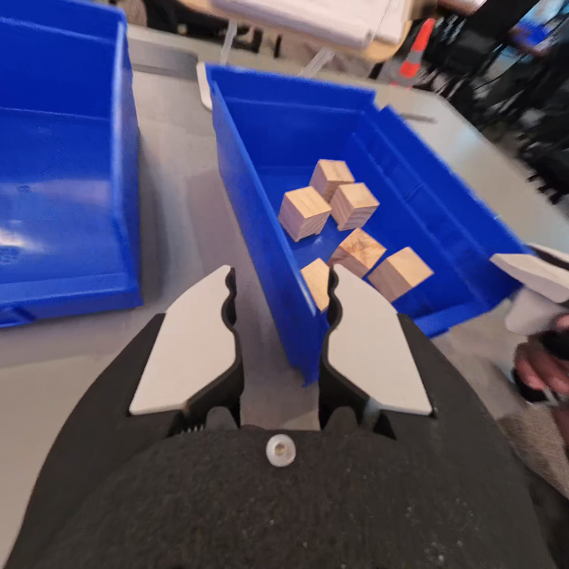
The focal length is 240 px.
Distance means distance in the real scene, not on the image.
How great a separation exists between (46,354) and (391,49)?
53.8 centimetres

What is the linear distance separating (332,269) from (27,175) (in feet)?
1.022

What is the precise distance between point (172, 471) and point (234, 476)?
1.2 cm

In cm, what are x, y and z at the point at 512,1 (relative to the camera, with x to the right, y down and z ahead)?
(173.6, -215.3, 181.9)

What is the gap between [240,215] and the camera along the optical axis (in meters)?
0.244

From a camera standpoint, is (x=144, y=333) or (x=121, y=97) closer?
(x=144, y=333)

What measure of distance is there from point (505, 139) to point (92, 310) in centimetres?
433.6

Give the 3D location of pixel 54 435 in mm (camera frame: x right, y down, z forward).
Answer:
(-142, 94, 148)

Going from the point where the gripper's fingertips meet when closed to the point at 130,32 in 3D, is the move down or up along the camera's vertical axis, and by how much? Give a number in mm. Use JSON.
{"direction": "up", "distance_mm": 452}

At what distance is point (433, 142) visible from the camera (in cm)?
53.2

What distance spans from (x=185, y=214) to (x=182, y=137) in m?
0.145

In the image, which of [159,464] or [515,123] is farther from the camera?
[515,123]

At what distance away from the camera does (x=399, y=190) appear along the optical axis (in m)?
0.290

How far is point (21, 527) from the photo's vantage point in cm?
4.3

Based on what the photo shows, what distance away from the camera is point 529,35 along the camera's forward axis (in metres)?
2.214

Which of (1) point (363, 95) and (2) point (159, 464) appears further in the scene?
(1) point (363, 95)

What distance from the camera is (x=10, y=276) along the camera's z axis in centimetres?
18.4

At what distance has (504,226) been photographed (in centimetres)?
21.1

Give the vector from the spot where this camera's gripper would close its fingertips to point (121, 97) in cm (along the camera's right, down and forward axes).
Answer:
(-11.9, -12.8, 3.3)

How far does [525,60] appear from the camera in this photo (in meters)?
2.561

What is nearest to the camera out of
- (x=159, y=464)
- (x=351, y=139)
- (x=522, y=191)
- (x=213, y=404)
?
(x=159, y=464)

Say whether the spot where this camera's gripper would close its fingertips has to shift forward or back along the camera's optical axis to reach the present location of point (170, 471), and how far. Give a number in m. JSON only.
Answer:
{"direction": "back", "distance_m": 0.097}

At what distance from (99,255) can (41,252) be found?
0.134 ft

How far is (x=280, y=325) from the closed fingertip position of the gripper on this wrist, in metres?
0.073

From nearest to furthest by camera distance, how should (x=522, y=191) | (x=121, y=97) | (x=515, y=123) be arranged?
(x=121, y=97)
(x=522, y=191)
(x=515, y=123)

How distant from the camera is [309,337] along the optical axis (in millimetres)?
140

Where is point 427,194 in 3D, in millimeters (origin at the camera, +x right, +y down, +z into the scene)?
(157, -99, 261)
